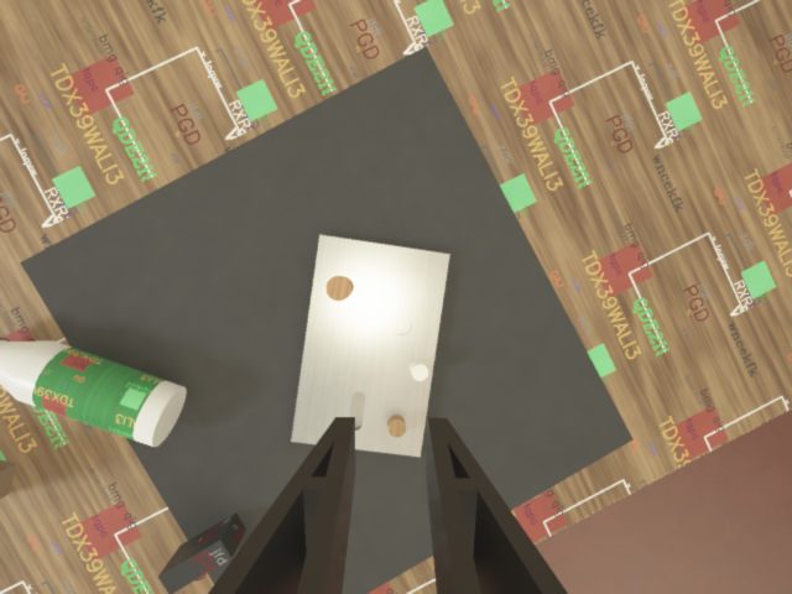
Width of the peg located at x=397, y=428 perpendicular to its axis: 0.015 m
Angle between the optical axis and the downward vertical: 4 deg
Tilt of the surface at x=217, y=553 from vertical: 90 deg
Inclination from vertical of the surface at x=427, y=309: 90 deg
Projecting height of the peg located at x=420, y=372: 0.019 m
